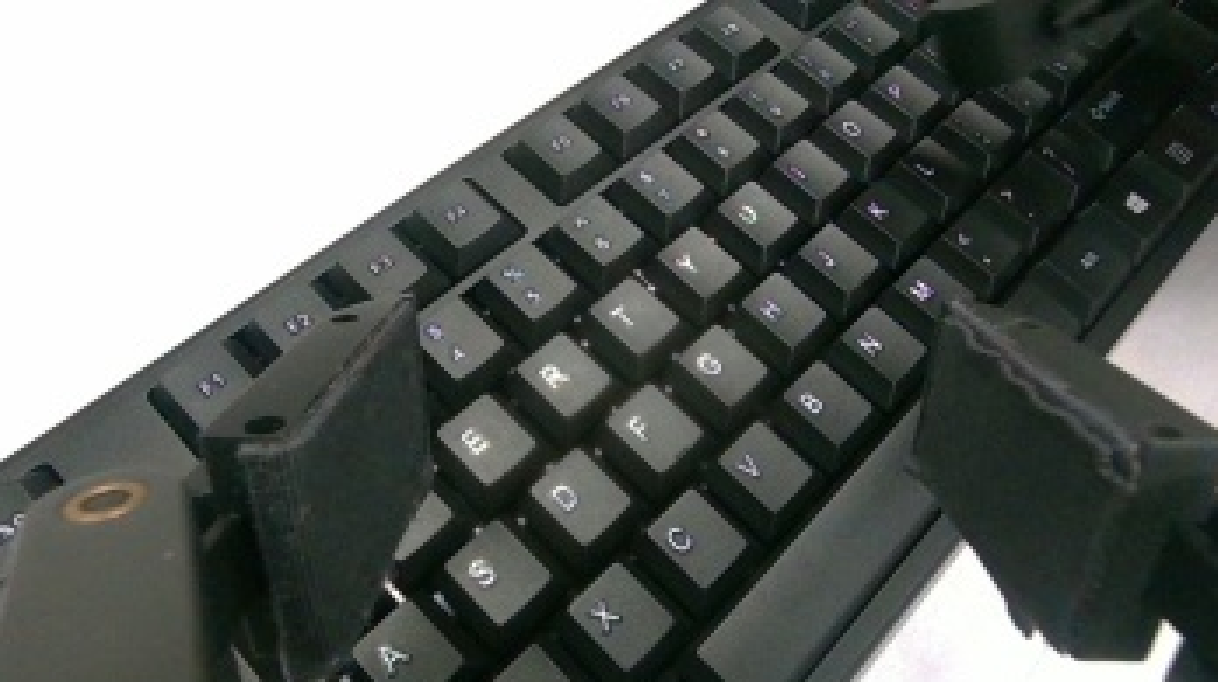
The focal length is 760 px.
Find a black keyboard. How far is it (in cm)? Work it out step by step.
Location: (680, 264)
Opposite edges: (503, 135), (856, 669)
Span in pixels = √((856 - 503)² + (669 - 135)²) = 640 px
Actual span ≈ 13.0 cm
Depth = focal length · actual span / span in pixels = 760 · 13.0 / 640 = 15.4 cm
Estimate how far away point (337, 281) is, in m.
0.147
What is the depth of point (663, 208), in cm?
15.9
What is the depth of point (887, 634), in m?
0.135
